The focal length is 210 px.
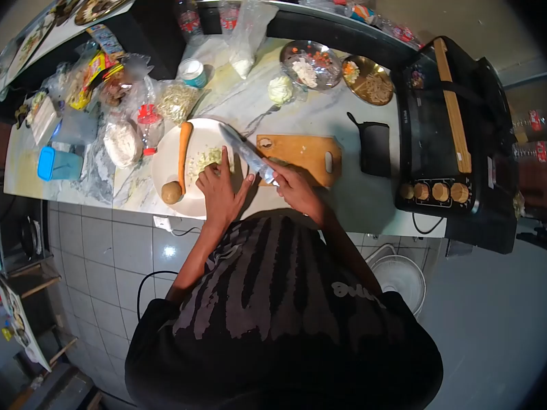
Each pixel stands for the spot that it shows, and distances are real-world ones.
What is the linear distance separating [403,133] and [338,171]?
0.898ft

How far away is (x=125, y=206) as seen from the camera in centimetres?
50.1

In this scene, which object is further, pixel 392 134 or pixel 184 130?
pixel 392 134

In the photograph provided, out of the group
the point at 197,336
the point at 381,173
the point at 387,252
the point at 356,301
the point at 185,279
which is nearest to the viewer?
the point at 197,336

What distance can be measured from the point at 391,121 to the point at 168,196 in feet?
2.293

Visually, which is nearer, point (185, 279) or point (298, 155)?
point (185, 279)

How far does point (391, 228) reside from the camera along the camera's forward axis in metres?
0.579

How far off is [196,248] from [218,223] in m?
0.074

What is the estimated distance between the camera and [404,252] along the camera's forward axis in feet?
5.104

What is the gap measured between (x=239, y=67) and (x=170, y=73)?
0.675 feet

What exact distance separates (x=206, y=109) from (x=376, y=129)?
50.1 centimetres

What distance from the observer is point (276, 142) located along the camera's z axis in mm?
526

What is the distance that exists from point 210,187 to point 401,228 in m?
0.583

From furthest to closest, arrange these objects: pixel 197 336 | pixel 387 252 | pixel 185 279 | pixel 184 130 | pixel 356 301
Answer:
pixel 387 252 → pixel 184 130 → pixel 185 279 → pixel 356 301 → pixel 197 336

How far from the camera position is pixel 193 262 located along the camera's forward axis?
0.419 metres

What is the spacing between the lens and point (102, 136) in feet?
1.561

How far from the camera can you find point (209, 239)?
0.428 meters

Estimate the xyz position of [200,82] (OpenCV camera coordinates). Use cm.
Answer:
(-18.9, -33.1, 47.0)

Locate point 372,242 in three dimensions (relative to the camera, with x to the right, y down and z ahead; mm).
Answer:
(805, 296, 1557)

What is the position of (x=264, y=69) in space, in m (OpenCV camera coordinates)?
(-0.021, -0.399, 0.527)

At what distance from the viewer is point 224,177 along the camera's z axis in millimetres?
435

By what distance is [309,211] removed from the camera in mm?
406

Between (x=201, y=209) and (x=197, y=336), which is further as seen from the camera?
(x=201, y=209)
